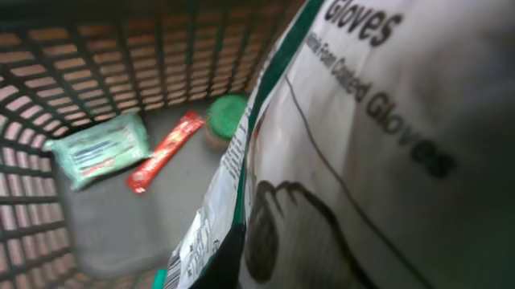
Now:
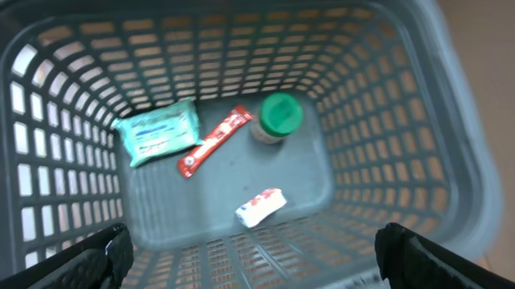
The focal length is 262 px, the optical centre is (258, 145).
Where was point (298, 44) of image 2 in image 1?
[239, 45]
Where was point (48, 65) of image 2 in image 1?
out of view
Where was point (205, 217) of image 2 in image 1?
[164, 233]
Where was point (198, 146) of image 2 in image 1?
[148, 159]
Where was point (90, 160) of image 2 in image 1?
[17, 190]
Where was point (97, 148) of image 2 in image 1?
[26, 176]
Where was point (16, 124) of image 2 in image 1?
out of view
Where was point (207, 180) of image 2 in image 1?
[162, 193]
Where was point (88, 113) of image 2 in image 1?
[9, 137]
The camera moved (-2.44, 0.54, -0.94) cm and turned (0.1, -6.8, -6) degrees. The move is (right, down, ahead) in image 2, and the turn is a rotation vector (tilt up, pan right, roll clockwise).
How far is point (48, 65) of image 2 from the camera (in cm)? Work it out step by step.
Same point in image 1: out of view, so can't triangulate
Depth by eye ≈ 24.2 cm
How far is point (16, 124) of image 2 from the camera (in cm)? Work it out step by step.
Same point in image 1: out of view, so can't triangulate
Depth by eye ≈ 20.5 cm
